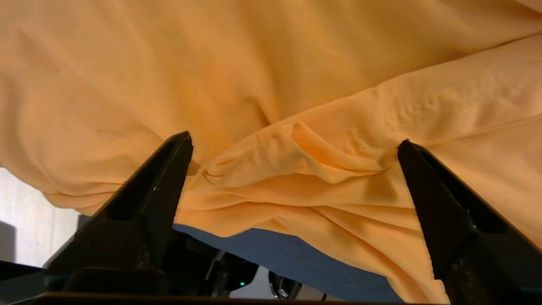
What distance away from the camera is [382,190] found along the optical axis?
12.4 cm

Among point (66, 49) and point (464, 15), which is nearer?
point (464, 15)

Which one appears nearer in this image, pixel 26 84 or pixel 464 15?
pixel 464 15

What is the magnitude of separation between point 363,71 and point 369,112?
0.060 feet

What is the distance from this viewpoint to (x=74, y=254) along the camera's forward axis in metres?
0.061

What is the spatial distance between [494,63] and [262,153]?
0.097 metres

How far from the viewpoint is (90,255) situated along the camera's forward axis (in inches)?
2.44

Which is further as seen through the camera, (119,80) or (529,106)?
(119,80)

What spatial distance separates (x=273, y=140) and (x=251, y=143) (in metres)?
0.012

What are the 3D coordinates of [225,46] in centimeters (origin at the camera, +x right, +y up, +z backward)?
(-2.2, 4.9, -12.3)

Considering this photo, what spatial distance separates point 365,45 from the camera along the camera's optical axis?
11.2 cm

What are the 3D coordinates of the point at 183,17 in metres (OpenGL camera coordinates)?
(-0.040, 0.060, -0.119)

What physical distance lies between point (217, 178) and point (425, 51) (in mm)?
109

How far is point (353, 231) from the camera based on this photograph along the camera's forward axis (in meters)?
0.140

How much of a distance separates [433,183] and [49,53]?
186 mm

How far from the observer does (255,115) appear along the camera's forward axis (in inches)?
5.39

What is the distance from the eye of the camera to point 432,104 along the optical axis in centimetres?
10.8

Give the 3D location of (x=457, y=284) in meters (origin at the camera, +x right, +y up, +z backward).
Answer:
(0.054, -0.038, -0.079)

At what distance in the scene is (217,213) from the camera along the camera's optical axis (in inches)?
6.36

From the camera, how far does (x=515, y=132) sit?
0.371 ft

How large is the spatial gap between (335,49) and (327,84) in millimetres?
15
